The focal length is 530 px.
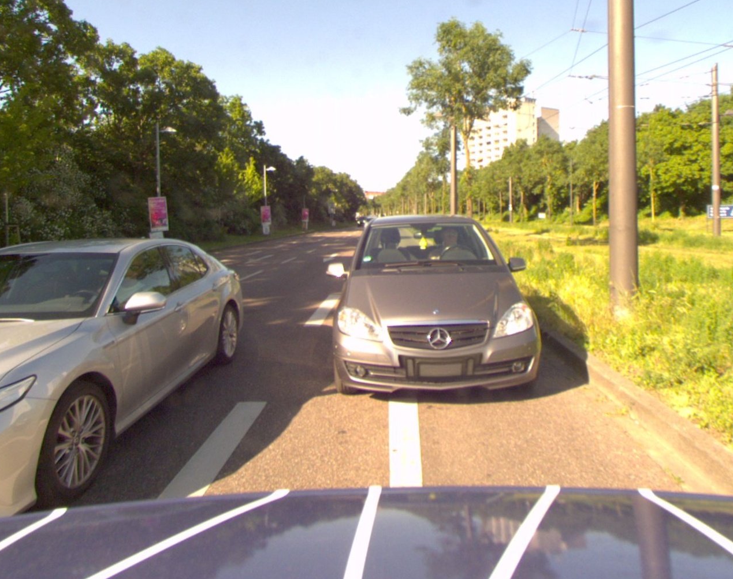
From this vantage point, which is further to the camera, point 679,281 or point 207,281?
point 679,281

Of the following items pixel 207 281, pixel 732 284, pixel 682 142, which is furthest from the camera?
pixel 682 142

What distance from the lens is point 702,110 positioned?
55417 millimetres

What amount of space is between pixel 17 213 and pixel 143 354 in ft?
70.8

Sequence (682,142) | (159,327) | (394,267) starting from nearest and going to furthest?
(159,327) < (394,267) < (682,142)

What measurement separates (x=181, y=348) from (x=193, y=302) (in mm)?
689

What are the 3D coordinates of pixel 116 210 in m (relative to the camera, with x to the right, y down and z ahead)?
(-13.22, -4.24, 27.74)

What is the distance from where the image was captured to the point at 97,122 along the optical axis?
105 feet

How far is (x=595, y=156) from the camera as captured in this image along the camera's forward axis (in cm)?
3597

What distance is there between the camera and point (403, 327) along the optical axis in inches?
168

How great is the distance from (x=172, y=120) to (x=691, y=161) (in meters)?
43.4

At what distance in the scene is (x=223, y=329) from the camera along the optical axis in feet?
19.7

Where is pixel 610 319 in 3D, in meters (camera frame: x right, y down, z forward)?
(2.93, 0.34, 6.36)

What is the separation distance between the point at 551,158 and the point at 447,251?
46445 mm

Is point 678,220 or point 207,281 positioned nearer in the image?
point 207,281

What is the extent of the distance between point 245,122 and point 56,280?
5224 centimetres

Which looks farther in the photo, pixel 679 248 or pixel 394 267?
pixel 679 248

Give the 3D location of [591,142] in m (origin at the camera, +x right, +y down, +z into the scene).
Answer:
(16.44, -10.77, 37.15)

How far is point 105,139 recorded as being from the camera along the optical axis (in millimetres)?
28408

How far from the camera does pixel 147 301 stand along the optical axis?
4604 millimetres

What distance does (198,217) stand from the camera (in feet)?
114

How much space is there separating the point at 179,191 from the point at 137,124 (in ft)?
23.6

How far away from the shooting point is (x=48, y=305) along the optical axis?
4.73 meters
